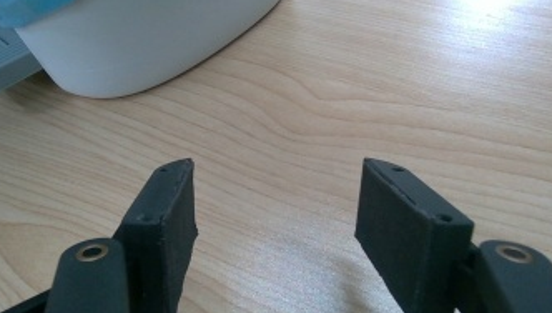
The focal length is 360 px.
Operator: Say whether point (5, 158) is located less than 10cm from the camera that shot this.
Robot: no
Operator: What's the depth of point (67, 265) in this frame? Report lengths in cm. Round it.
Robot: 6cm
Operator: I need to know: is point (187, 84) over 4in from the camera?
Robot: yes
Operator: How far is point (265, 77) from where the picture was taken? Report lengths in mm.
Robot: 189mm
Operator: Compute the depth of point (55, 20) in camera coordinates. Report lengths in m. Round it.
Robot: 0.14m
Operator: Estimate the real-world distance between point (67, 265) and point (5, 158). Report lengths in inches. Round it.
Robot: 6in
